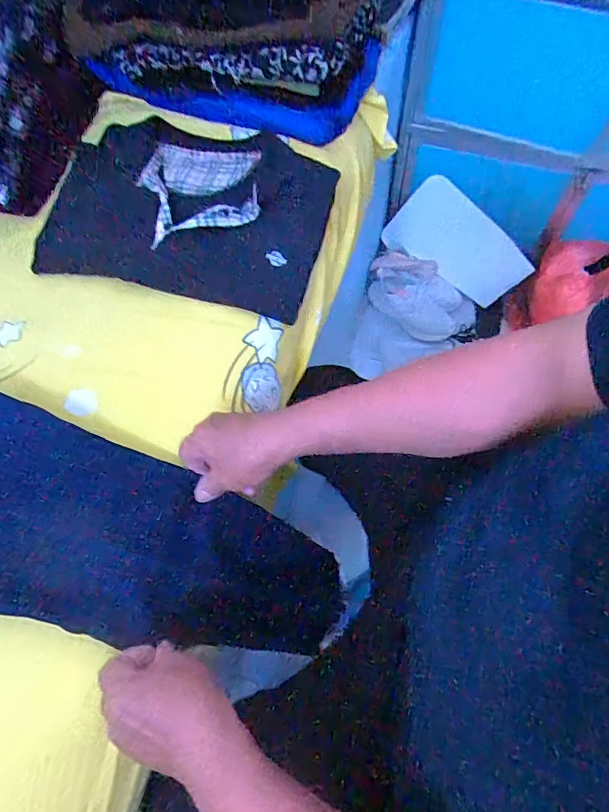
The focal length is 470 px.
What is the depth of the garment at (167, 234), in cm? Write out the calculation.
Endpoints: (59, 190), (321, 244)
Actual size ≈ 34.4 cm
Size in the image = √((321 − 59)² + (244 − 190)²) = 268 px
Depth = focal length × actual size / size in the image = 470 × 34.4 / 268 = 60.3 cm
